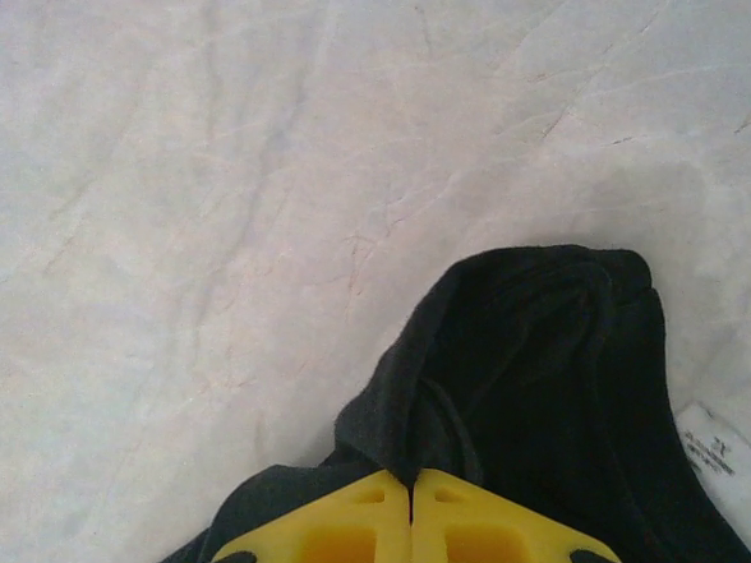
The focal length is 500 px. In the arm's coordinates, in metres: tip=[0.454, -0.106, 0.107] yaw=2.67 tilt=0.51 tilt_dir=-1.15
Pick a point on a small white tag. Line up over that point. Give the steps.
Small white tag: pixel (724, 461)
Spot straight below the gripper: (503, 387)
Gap right in the picture ~ 0.065 m
Gap up in the picture ~ -0.021 m
Picture right, in the arm's axes = (cos(yaw), sin(yaw)) = (cos(2.67), sin(2.67)) = (-0.891, 0.454)
Picture up, in the arm's axes = (-sin(yaw), cos(yaw)) = (-0.454, -0.891)
Move = gap right * picture right + gap up * picture up = 0.065 * (-0.891, 0.454) + (-0.021) * (-0.454, -0.891) = (-0.048, 0.048) m
New position = tip + move = (0.454, -0.106) + (-0.048, 0.048) = (0.406, -0.058) m
Distance to move = sqrt((-0.048)**2 + 0.048**2) = 0.068 m
Lined up before moving (within 0.02 m)? 0.068 >= 0.02, so no
